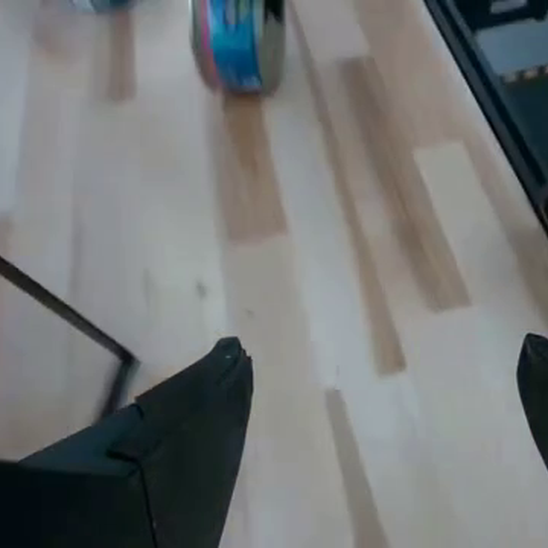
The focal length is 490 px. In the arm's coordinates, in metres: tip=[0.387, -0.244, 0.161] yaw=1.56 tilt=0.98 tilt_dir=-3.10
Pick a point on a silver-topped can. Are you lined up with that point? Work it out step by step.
Silver-topped can: at (238, 25)
Where the gripper would land, going straight down: (385, 499)
Offset right in the picture ≈ -0.078 m
Offset up in the picture ≈ 0.259 m
Picture right, in the arm's axes = (cos(yaw), sin(yaw)) = (cos(1.56), sin(1.56)) = (0.011, 1.000)
Picture up, in the arm's axes = (-sin(yaw), cos(yaw)) = (-1.000, 0.011)
Move = offset right × picture right + offset up × picture up = -0.078 × (0.011, 1.000) + 0.259 × (-1.000, 0.011) = (-0.260, -0.075) m
Target = tip + move = (0.387, -0.244) + (-0.260, -0.075) = (0.127, -0.319) m
Length of the move = √((-0.260)² + (-0.075)²) = 0.271 m
Lined up (within 0.02 m)? 0.271 ≥ 0.02, so no
